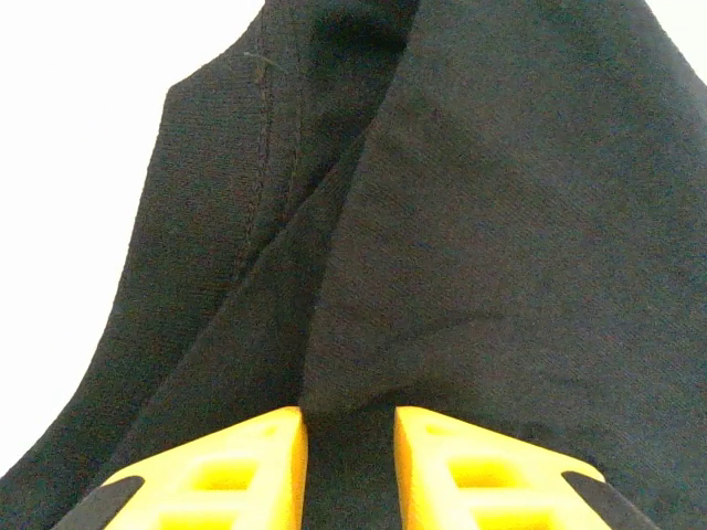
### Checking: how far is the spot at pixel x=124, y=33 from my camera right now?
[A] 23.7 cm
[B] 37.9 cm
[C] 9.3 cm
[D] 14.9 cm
C

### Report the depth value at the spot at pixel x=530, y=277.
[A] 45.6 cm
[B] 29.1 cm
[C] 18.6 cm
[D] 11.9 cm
D

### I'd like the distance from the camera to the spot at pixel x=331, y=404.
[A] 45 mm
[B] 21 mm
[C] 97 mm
C

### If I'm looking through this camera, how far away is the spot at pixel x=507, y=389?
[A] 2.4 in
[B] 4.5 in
B

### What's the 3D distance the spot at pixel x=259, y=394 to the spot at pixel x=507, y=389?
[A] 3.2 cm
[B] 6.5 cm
B

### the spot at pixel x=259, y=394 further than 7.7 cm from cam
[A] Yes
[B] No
A

